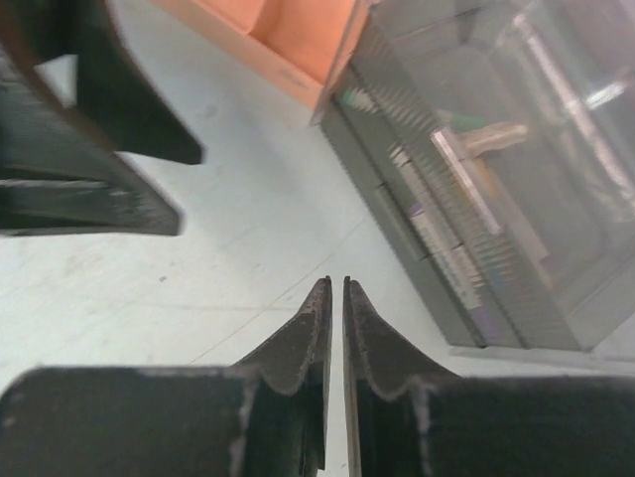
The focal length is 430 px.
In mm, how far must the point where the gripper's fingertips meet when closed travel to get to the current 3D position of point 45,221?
132

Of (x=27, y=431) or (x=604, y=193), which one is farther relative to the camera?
(x=604, y=193)

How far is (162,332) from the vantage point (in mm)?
342

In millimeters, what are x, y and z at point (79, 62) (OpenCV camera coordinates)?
(-134, -100, 248)

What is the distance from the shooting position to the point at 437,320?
380 millimetres

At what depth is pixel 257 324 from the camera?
0.357m

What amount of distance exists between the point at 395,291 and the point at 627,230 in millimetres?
193

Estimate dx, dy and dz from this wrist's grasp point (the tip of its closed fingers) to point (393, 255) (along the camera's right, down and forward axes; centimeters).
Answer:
(6.4, -0.1, 24.4)

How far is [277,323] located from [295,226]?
3.37 inches

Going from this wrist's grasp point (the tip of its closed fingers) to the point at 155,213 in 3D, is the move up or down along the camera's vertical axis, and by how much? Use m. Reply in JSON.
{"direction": "up", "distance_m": 0.028}

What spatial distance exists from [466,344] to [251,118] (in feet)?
0.901

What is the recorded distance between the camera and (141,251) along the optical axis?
0.352m

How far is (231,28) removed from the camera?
0.366m

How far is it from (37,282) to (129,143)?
0.474ft

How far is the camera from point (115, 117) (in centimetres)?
26.6

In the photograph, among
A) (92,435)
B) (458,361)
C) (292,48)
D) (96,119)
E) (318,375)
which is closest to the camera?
(92,435)

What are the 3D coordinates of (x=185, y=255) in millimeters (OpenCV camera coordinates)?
(-108, 14, 358)

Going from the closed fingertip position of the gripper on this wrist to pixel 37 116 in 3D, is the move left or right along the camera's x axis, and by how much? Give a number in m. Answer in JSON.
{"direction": "left", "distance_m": 0.112}

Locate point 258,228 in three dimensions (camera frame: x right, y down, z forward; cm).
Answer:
(-5.0, -0.9, 37.5)

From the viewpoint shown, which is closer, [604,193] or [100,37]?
[100,37]

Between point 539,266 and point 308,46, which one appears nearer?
point 539,266

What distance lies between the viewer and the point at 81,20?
238mm

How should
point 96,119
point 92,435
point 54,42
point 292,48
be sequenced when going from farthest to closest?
point 292,48, point 96,119, point 54,42, point 92,435

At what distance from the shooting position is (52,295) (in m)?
0.334

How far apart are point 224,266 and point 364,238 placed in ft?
0.414

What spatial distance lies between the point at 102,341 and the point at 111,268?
5.6 centimetres

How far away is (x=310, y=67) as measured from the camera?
416 mm
